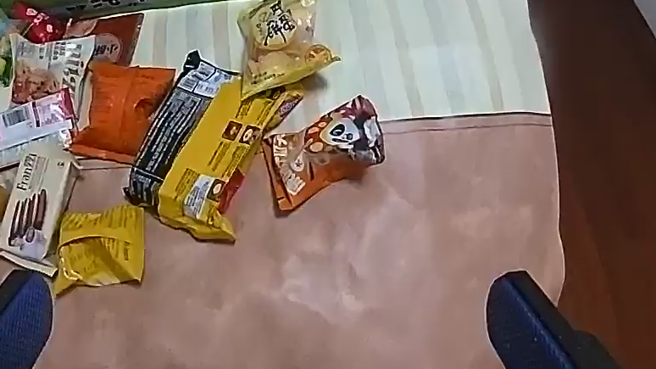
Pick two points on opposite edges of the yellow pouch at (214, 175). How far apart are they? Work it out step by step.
Real size: about 12.5 cm
Edges: (188, 231), (253, 95)
Apparent size = sqrt((253 - 188)^2 + (231 - 95)^2) = 151 px
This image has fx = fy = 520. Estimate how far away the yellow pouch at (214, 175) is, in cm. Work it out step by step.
Distance = focal length * real size / apparent size = 520 * 12.5 / 151 = 43.0 cm
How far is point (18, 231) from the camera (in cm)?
40.4
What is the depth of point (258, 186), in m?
0.43
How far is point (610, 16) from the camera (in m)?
1.57
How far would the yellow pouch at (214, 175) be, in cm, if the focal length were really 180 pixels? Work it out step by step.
Distance = focal length * real size / apparent size = 180 * 12.5 / 151 = 14.9 cm
